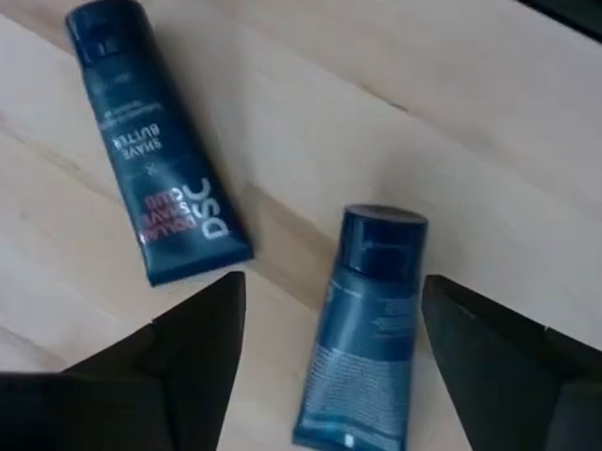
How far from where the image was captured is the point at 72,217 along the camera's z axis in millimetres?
174

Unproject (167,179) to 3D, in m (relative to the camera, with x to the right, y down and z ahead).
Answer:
(-0.049, -0.017, 0.150)

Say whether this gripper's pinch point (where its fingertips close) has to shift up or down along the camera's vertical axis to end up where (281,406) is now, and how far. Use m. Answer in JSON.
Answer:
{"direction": "down", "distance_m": 0.054}

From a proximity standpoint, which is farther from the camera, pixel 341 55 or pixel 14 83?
pixel 14 83

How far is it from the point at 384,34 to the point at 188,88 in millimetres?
77

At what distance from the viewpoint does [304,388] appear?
0.514 feet

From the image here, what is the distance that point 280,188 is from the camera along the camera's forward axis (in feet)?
0.517

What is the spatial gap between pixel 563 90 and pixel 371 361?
0.113 meters

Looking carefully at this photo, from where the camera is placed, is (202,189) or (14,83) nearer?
(202,189)

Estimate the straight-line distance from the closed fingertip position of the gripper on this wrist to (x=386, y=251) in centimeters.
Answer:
2.8

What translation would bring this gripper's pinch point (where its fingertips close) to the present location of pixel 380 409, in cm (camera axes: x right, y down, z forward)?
(1.9, 4.5, 3.3)

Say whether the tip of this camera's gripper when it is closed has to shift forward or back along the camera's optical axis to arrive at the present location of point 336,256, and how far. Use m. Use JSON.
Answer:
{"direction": "forward", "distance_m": 0.028}

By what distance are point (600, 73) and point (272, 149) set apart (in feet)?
0.379

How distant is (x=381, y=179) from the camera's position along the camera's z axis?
151 millimetres

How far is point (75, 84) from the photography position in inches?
6.62

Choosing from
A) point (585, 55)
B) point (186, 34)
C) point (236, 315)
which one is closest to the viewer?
point (236, 315)

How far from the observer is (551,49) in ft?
0.453

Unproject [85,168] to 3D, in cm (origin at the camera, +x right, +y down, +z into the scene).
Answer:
(-9.1, -2.4, 17.1)

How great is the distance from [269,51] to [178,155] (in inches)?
2.06

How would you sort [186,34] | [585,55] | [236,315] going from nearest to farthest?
1. [236,315]
2. [585,55]
3. [186,34]

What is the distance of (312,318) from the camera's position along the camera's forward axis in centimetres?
16.0

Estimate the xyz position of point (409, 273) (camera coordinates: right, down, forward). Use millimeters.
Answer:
(35, 15, 130)

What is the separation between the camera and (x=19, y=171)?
17.6cm

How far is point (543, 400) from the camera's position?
0.060 meters

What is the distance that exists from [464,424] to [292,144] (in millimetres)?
108

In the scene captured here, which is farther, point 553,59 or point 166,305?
point 166,305

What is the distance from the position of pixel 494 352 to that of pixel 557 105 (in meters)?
0.107
